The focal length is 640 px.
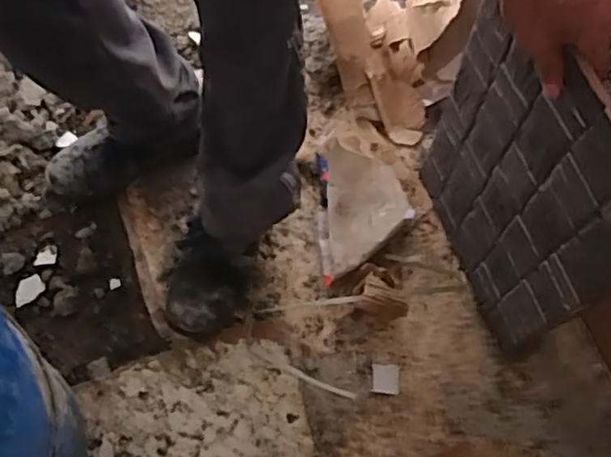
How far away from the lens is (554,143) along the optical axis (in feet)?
1.958

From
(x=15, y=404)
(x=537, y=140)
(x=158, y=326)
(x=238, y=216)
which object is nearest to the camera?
(x=15, y=404)

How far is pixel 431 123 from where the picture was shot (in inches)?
41.36

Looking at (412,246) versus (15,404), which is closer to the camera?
(15,404)

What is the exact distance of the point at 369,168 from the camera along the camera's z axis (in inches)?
39.24

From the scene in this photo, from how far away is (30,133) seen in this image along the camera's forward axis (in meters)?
1.005

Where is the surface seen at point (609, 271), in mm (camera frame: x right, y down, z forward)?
(273, 39, 581)

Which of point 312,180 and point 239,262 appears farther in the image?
point 312,180

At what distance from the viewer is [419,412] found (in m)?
0.875

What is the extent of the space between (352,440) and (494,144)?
0.426 m

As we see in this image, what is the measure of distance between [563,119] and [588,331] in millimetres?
472

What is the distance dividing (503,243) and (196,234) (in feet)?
1.292

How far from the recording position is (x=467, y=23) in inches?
38.31

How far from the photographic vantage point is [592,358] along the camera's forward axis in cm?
91.2

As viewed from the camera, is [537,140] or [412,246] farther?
[412,246]

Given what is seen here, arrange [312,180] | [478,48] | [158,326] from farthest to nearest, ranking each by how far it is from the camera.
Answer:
1. [312,180]
2. [158,326]
3. [478,48]

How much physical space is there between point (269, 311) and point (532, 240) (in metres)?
0.383

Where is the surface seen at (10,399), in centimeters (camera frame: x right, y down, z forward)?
(-24.5, 14.2, 52.5)

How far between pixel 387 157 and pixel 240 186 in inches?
11.86

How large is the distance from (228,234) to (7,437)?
14.84 inches

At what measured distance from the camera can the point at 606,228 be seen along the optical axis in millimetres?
556

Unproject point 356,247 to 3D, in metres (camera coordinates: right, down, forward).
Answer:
(0.074, 0.028, 0.942)

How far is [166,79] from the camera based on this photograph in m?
0.830
